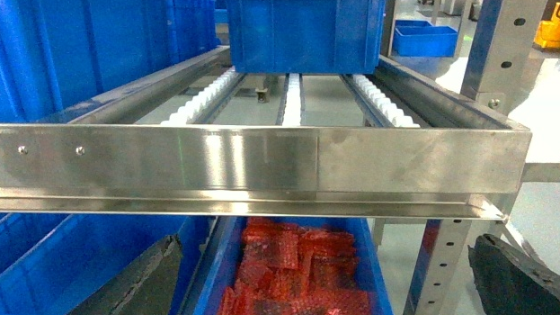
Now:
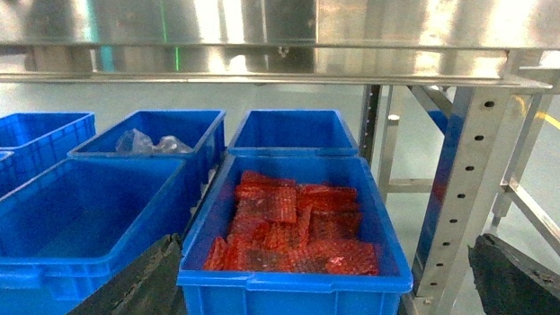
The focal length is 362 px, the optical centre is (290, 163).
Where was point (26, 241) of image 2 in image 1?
[53, 286]
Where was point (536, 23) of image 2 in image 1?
[489, 176]
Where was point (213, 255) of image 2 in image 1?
[223, 306]
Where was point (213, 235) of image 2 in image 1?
[223, 285]
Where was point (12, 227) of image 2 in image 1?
[41, 276]
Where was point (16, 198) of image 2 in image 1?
[44, 247]
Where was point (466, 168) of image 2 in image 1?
[447, 243]
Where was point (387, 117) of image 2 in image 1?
hidden
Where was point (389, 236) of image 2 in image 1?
[381, 293]
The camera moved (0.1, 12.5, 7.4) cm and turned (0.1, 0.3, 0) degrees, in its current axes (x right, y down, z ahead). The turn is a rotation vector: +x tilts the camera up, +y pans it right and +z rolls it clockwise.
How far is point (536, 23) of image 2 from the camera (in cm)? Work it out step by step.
Same point in image 1: (489, 176)
Lens distortion: small
With the camera's turn undone = (489, 176) rotated by (-0.1, -0.3, 0) degrees = (487, 177)
Parallax in y = 177 - 23 = 154 px
Pixels from centre = 177 - 163 = 14 px
Depth = (focal length * move down - pixels from centre * move ahead) / parallax = (362 * 12.5 - 14 * 7.4) / 154 = (4525 - 103.6) / 154 = 4421.4 / 154 = 28.7 cm
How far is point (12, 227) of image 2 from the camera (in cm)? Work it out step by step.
Same point in image 1: (41, 276)
Lens distortion: small
With the camera's turn undone = (41, 276) rotated by (-0.1, -0.3, 0) degrees = (38, 277)
Parallax in y = 277 - 227 = 50 px
Pixels from centre = 277 - 163 = 114 px
Depth = (focal length * move down - pixels from centre * move ahead) / parallax = (362 * 12.5 - 114 * 7.4) / 50 = (4525 - 843.6) / 50 = 3681.4 / 50 = 73.6 cm
